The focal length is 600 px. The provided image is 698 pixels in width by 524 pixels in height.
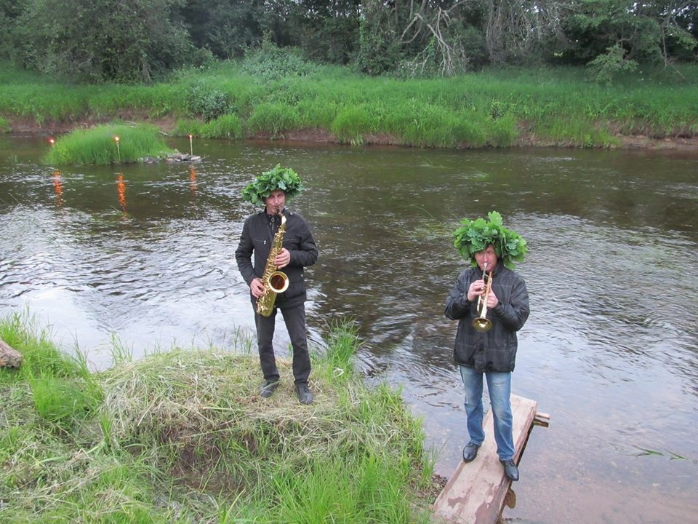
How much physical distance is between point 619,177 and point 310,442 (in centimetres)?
1478

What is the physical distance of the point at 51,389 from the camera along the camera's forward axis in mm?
4812

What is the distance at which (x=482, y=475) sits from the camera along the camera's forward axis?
14.4ft

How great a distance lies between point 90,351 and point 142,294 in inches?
70.7

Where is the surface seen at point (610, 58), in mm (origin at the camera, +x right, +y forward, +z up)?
(10683, 24547, 8306)

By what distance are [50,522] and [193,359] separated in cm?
195

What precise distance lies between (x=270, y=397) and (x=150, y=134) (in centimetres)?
1696

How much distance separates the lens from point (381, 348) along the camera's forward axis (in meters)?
6.84

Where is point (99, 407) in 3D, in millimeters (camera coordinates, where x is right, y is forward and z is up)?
(-1967, 4730, -1142)

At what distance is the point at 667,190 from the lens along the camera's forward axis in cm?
1480

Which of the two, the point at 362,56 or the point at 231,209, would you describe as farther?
the point at 362,56

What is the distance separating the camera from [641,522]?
4188 mm

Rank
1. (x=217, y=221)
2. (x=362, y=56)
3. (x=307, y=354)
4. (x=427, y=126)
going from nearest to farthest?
(x=307, y=354)
(x=217, y=221)
(x=427, y=126)
(x=362, y=56)

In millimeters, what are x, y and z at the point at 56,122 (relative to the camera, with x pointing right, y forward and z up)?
(-13483, 27672, 6415)

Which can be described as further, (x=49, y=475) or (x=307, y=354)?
(x=307, y=354)

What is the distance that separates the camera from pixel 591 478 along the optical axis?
4633mm

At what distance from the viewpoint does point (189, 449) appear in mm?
4457

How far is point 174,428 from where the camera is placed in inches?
178

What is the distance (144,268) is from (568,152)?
1643 cm

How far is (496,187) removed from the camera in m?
15.2

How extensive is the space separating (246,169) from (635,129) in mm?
14954

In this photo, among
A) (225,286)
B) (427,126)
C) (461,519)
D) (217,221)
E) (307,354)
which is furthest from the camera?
(427,126)

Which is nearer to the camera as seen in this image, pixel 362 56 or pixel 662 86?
pixel 662 86
